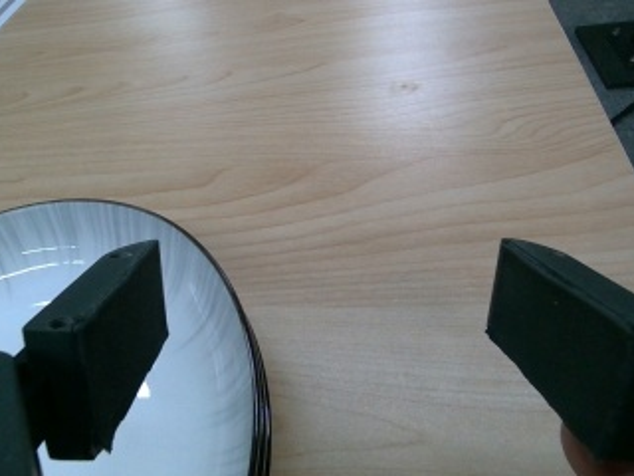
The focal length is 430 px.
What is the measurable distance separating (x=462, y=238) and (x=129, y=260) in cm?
15.2

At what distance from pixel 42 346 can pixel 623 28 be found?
1.647m

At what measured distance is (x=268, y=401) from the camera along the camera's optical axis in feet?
0.413

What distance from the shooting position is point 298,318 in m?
0.181

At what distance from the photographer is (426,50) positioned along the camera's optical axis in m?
0.282

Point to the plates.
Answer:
(191, 356)

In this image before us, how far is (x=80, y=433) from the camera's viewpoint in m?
0.063

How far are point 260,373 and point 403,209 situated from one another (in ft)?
0.375

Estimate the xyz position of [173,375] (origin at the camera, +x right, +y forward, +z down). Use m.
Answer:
(-0.055, 0.159, 0.052)

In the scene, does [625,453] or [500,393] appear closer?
[625,453]

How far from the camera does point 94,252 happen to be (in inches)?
6.70

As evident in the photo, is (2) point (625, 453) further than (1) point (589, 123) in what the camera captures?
No

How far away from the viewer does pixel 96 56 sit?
13.25 inches

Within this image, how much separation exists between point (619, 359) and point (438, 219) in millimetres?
140

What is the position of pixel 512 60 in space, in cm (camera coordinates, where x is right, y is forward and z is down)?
(11.7, 26.4, -10.6)

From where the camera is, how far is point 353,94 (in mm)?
265

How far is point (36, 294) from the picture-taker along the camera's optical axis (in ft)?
0.564

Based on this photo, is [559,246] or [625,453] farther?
[559,246]
